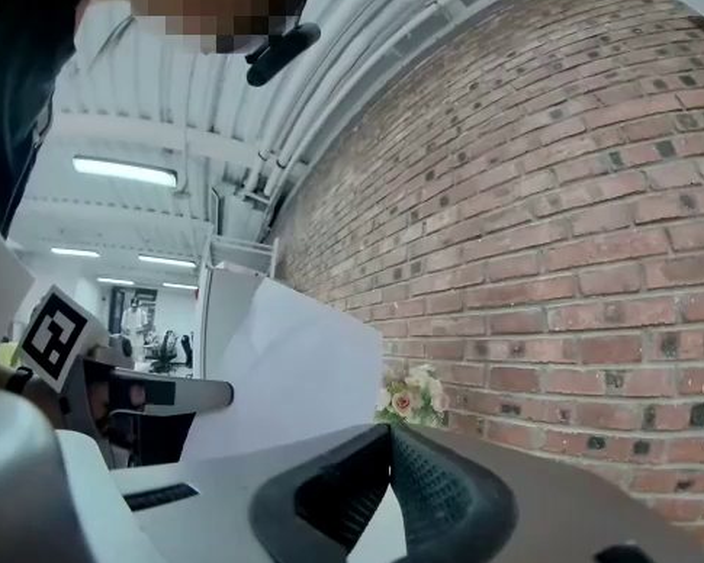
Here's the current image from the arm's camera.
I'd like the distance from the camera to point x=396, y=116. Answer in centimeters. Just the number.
94

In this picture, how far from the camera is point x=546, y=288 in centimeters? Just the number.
33

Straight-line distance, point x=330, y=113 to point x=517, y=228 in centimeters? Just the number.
149

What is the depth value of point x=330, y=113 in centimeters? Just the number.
136

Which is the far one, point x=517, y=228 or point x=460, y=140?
point x=460, y=140

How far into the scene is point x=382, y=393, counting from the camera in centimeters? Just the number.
38

